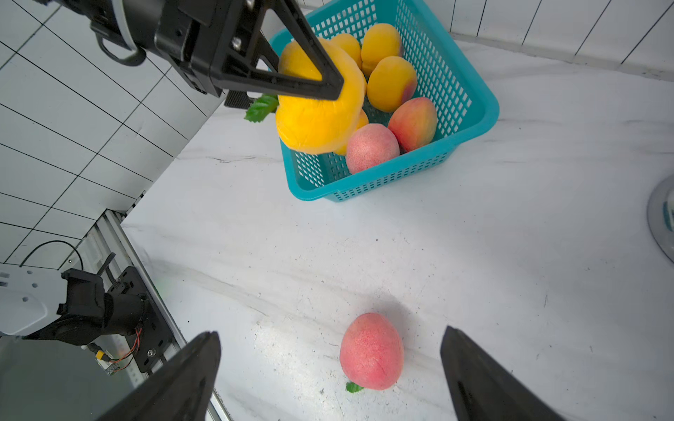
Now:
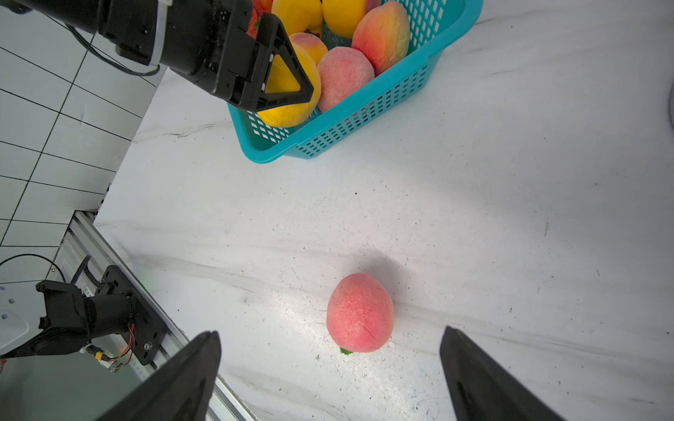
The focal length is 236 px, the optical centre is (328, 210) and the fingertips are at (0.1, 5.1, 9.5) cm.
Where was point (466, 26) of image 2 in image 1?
[485, 129]
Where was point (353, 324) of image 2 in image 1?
[368, 358]
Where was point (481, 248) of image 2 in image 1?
[486, 308]
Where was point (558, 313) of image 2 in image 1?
[555, 382]
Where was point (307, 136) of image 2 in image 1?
[345, 187]
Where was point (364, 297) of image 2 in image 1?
[380, 335]
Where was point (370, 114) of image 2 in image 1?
[396, 176]
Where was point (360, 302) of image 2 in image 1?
[376, 338]
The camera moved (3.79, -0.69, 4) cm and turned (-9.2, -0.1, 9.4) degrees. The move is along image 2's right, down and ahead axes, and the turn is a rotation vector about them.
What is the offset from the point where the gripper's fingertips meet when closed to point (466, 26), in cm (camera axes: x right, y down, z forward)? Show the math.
Same point in image 1: (485, 129)
Lens distortion: small, but non-square pixels can throw off triangulation
Depth ~ 20.1 cm
Right of the camera ~ 11.8 cm
Down from the camera ~ -14.6 cm
Offset = (right, down, depth) - fingertips = (11.8, -14.6, 20.1) - (0.1, 5.1, 9.5) = (11.7, -19.7, 10.6) cm
Would the fingertips close on that exact spot? no
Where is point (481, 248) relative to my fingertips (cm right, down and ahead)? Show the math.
Same point in image 1: (486, 308)
Lens distortion: small
Corrected for the turn = (486, 308) rotated by (9.2, 0.1, -9.4) degrees = (490, 241)
Parallax in x = 490 - 481 = 9 px, too small to triangulate
Depth ~ 25.8 cm
Right of the camera ~ 16.8 cm
Down from the camera ~ 3.9 cm
Offset = (right, down, depth) - fingertips = (16.8, 3.9, 25.8) - (0.1, 5.1, 9.5) = (16.7, -1.2, 16.3) cm
Would the fingertips close on that exact spot? no
